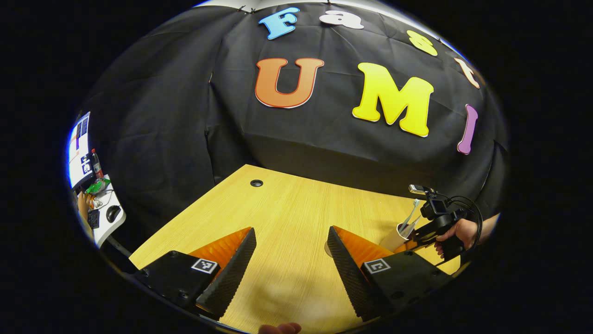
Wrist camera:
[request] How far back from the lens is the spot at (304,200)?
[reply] 53.6 centimetres
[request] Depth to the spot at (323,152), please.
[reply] 58.8 centimetres
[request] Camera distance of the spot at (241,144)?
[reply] 66.0 centimetres
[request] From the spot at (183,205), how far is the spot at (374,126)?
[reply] 104.4 centimetres
